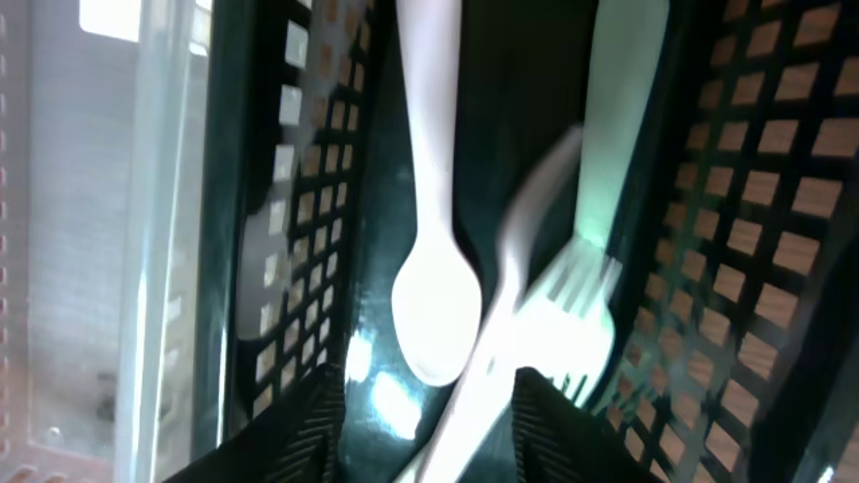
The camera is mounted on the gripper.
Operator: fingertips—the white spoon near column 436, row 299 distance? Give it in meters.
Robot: 0.073 meters
